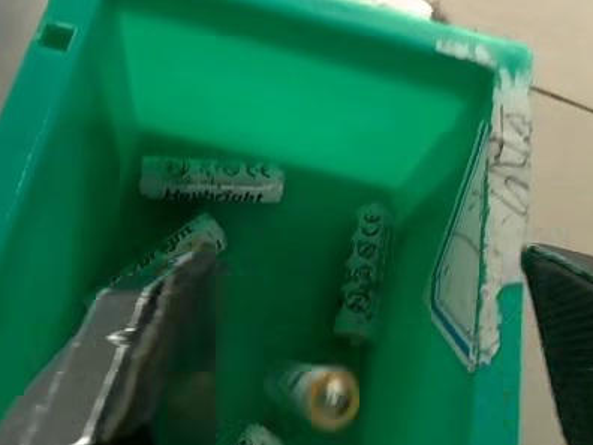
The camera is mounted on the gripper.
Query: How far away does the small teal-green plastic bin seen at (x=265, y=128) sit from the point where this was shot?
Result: approximately 19 cm
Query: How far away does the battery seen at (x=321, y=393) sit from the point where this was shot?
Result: approximately 14 cm
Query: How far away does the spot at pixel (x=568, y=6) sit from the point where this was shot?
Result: approximately 25 cm
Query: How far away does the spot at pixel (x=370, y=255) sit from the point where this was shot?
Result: approximately 19 cm
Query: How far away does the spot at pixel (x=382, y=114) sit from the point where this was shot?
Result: approximately 17 cm
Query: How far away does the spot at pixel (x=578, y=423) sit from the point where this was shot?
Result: approximately 8 cm
